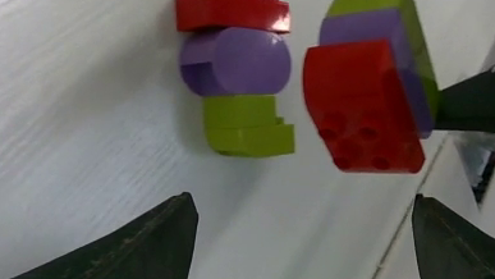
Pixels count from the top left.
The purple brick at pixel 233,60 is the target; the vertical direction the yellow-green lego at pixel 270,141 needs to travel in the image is up.
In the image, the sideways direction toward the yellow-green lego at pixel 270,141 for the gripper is left.
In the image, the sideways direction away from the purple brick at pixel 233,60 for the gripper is right.
